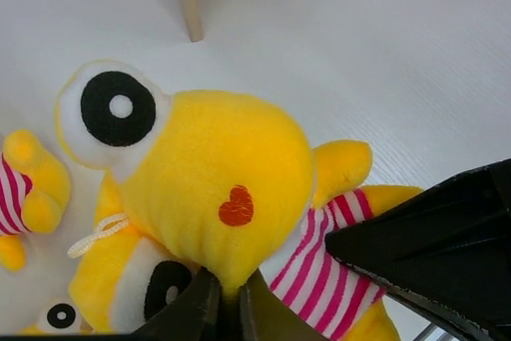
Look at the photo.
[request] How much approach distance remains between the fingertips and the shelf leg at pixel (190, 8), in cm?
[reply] 30.5 cm.
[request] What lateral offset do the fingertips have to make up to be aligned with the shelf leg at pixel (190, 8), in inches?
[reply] 1.6 in to the left.
